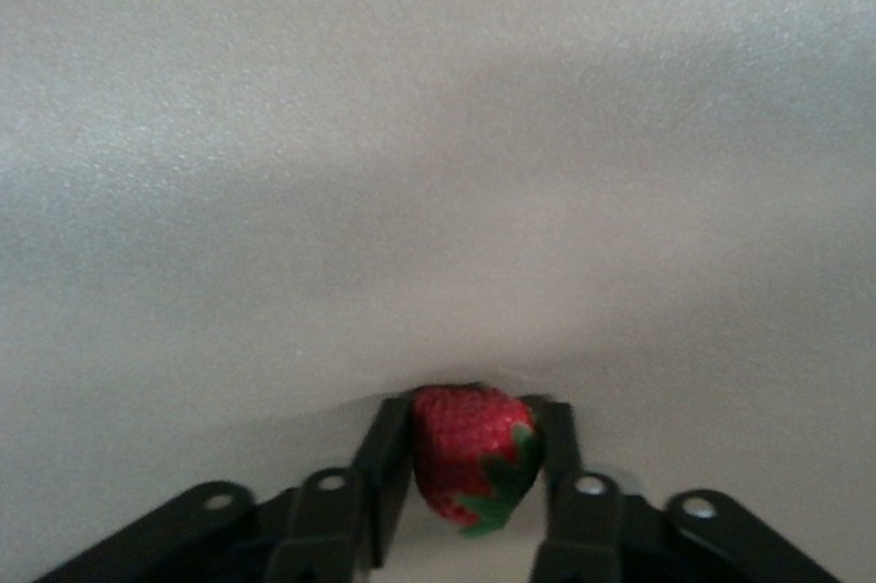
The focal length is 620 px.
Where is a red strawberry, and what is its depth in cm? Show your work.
Position in the image: (475, 435)
Edges: (474, 384), (480, 534)
Size in pixels = √((480 − 474)² + (534 − 384)²) = 150 px
Physical size ≈ 3.4 cm
Depth = focal length × physical size ÷ size in pixels = 620 × 3.4 ÷ 150 = 14.1 cm
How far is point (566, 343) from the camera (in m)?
0.156
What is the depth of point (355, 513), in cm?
10.7
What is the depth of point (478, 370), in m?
0.156
